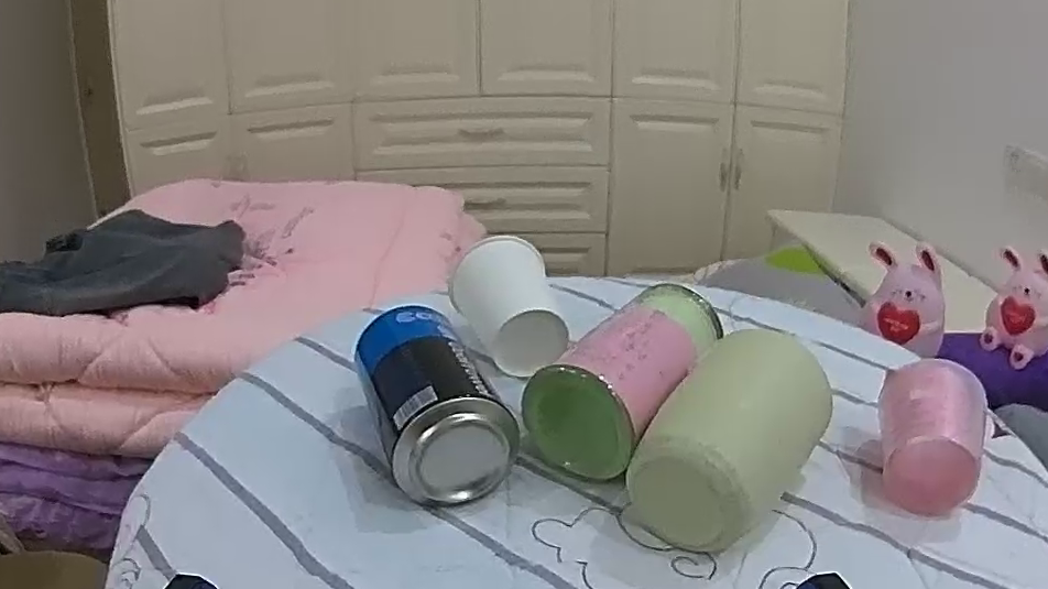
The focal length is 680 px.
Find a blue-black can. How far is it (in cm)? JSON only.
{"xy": [447, 432], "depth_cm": 31.2}
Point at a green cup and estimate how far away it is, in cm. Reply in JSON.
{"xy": [740, 427], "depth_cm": 28.7}
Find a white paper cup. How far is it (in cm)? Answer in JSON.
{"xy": [502, 293], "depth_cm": 43.9}
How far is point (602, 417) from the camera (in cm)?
33.0
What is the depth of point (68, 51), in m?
2.79
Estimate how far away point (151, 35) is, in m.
1.76
